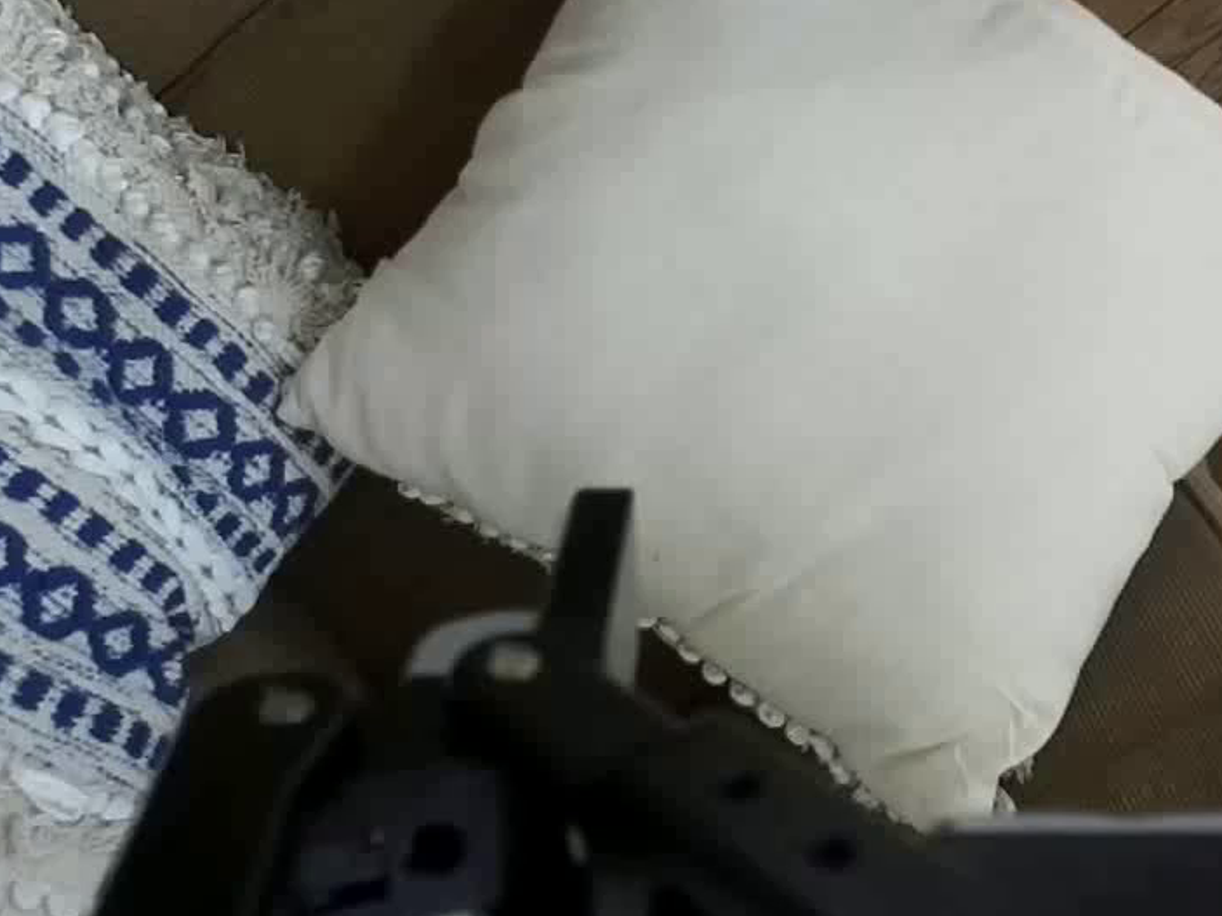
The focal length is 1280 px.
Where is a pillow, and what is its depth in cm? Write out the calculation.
Position in the image: (861, 275)
Endpoints: (519, 90), (1162, 508)
Size in pixels = √((1162 − 519)² + (508 − 90)²) = 767 px
Physical size ≈ 40.9 cm
Depth = focal length × physical size ÷ size in pixels = 1280 × 40.9 ÷ 767 = 68.3 cm
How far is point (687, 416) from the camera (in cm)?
63.7
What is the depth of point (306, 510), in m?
0.772
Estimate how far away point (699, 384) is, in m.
0.634
